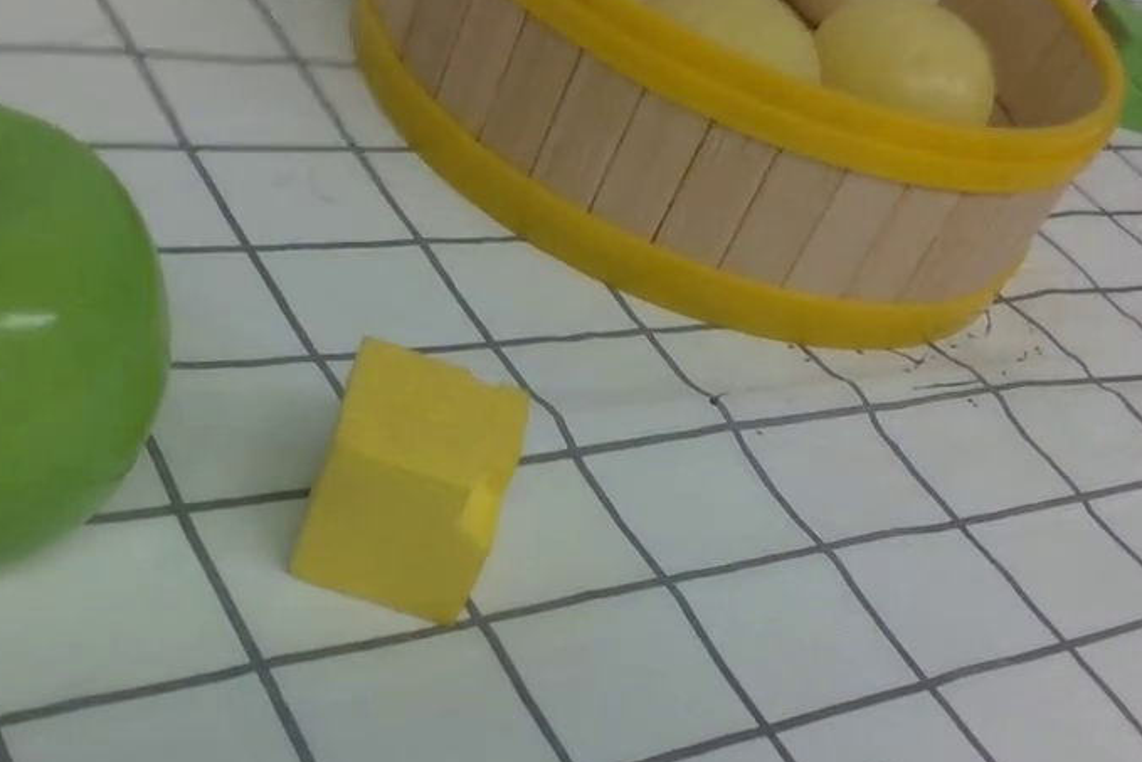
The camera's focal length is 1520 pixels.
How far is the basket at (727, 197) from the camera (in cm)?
40.3
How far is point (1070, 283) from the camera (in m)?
0.477
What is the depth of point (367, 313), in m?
0.348
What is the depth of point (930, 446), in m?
0.386
